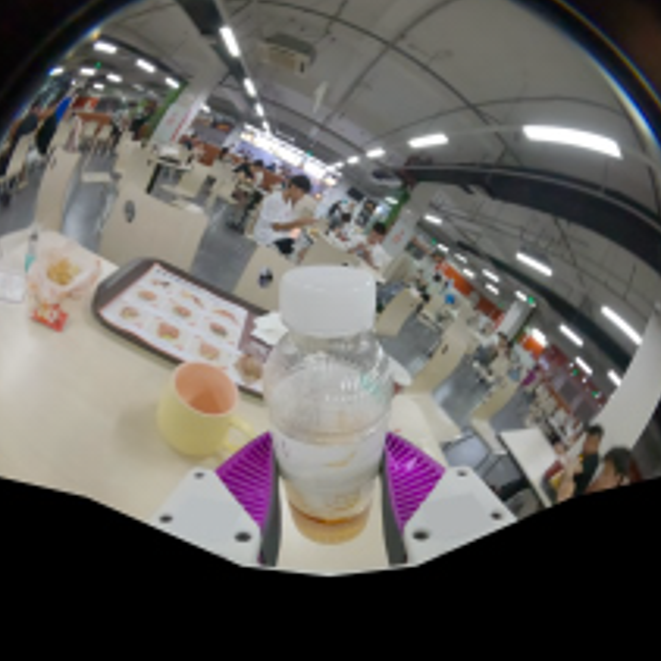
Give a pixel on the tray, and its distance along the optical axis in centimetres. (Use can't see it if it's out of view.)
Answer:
(173, 305), 49 cm
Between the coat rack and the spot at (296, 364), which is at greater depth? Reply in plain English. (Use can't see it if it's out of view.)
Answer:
can't see it
